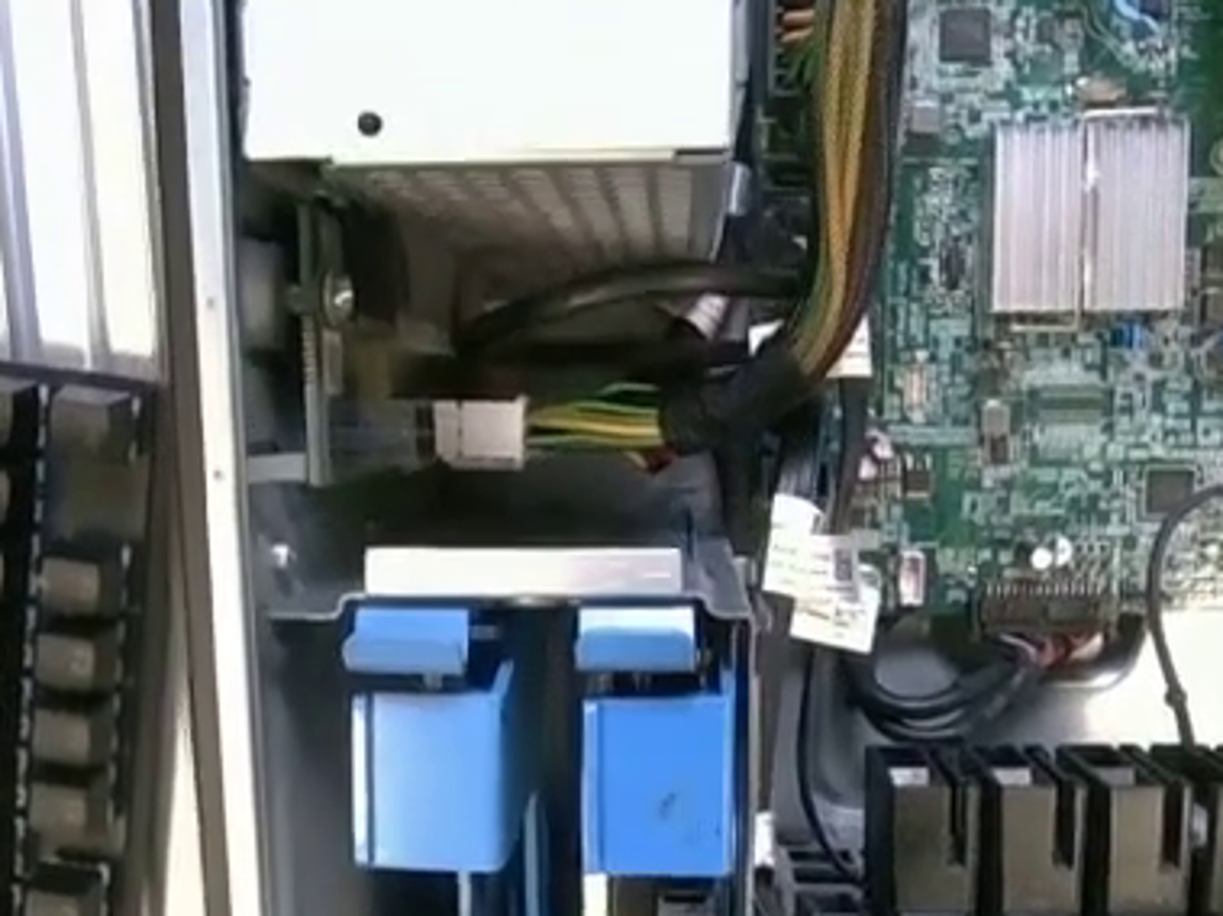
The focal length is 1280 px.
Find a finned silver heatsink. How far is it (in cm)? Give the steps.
Location: (1089, 195)
Edges: (1090, 117), (1090, 311)
Span in pixels = 311 - 117 = 194 px
Actual span: about 4.4 cm
Distance = focal length * actual span / span in pixels = 1280 * 4.4 / 194 = 29.0 cm
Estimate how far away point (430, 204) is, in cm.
19.4
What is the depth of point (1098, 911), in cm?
24.7
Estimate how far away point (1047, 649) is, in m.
0.31
